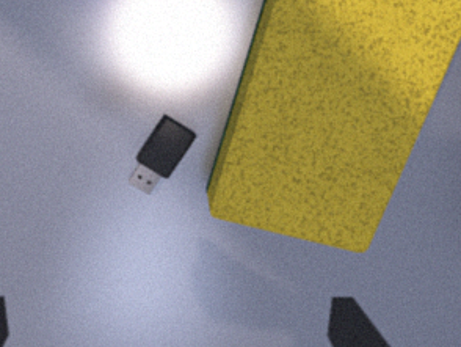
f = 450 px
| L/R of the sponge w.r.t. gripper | right |
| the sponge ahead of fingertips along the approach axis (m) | 0.09 |
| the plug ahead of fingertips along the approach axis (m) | 0.11 |
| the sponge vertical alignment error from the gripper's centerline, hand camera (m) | up 0.03 |
